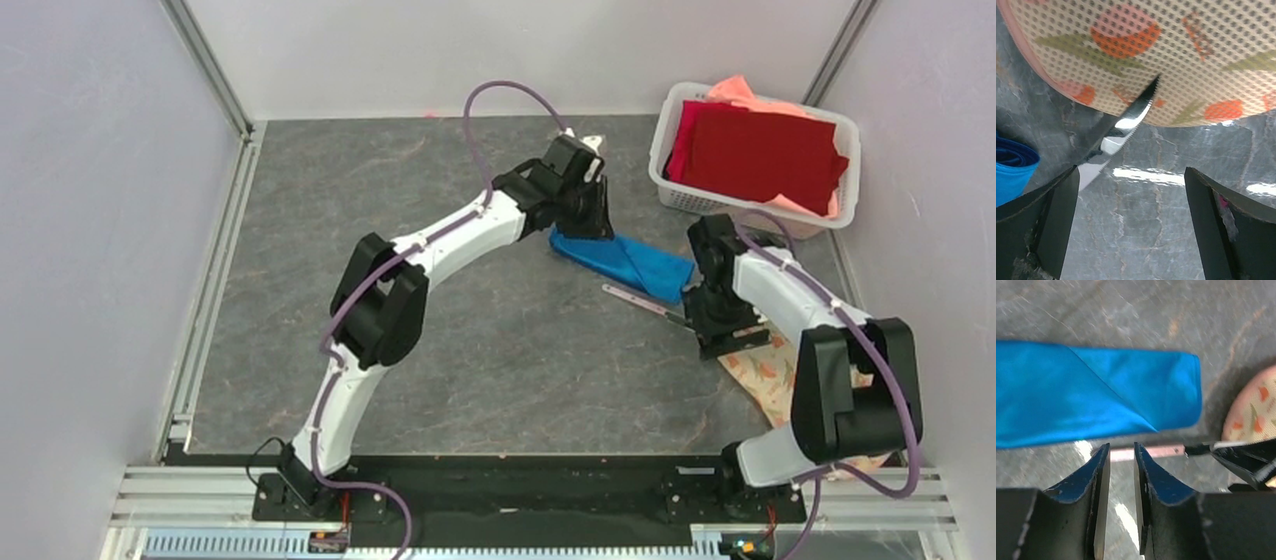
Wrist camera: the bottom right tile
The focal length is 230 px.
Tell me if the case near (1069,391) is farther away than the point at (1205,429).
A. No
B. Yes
A.
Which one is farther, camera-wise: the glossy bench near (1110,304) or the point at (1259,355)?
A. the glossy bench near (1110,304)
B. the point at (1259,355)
B.
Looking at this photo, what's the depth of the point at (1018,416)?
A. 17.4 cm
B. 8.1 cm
A.
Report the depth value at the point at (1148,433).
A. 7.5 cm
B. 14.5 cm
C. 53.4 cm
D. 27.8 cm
D.
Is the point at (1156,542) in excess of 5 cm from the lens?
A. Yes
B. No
A.
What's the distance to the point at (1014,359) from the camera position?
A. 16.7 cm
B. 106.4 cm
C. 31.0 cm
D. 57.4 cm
A.
